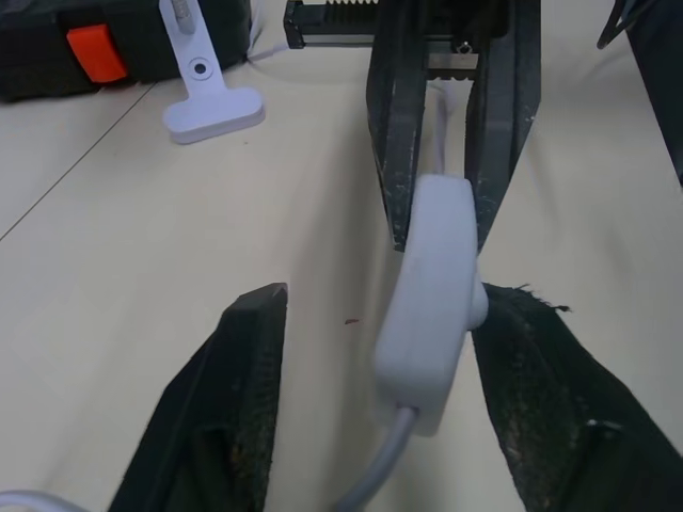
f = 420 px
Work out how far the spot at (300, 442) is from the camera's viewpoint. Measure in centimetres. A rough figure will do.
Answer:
approximately 17 centimetres
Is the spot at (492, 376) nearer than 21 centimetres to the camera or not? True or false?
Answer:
true
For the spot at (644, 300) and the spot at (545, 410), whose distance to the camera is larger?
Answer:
the spot at (644, 300)
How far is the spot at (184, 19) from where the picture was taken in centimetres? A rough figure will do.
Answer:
approximately 33 centimetres
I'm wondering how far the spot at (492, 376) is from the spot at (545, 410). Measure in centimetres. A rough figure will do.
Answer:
approximately 2 centimetres
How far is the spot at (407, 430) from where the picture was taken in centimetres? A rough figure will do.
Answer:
approximately 7 centimetres
